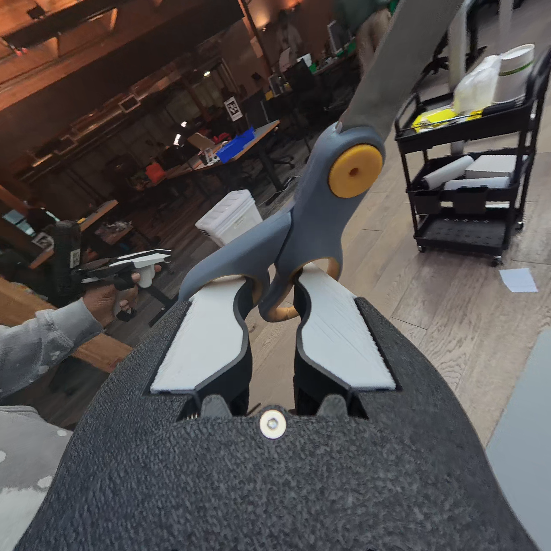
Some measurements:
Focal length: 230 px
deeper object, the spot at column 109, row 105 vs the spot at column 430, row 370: the spot at column 109, row 105
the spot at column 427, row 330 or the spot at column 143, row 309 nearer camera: the spot at column 427, row 330
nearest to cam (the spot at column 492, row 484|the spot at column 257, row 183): the spot at column 492, row 484
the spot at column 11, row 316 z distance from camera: 1.41 meters
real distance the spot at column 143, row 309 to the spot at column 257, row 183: 2.44 meters
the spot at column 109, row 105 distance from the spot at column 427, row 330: 6.40 meters
